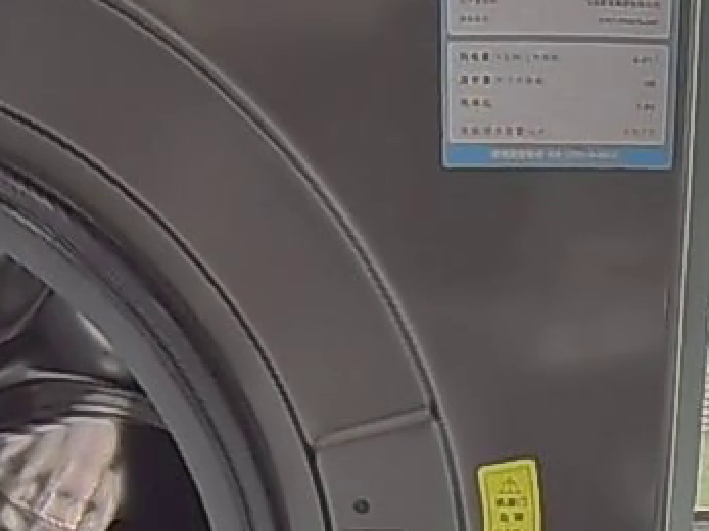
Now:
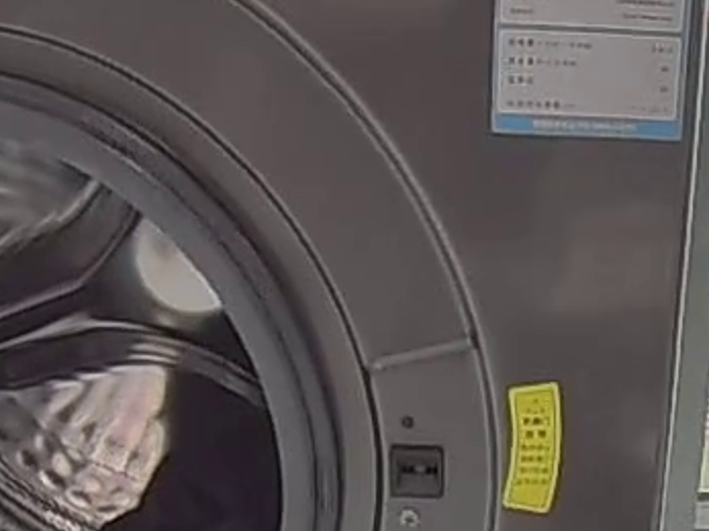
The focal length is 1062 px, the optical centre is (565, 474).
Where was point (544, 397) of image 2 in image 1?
[519, 475]
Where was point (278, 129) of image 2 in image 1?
[193, 170]
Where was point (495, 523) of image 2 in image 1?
out of view
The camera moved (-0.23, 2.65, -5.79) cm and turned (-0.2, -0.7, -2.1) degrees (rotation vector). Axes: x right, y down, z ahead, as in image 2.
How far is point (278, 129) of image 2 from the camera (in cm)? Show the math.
Same point in image 1: (193, 170)
Lens distortion: too large to triangulate
Depth: about 36.1 cm
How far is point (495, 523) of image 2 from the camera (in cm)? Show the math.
Same point in image 1: out of view, so can't triangulate
Depth: about 43.0 cm
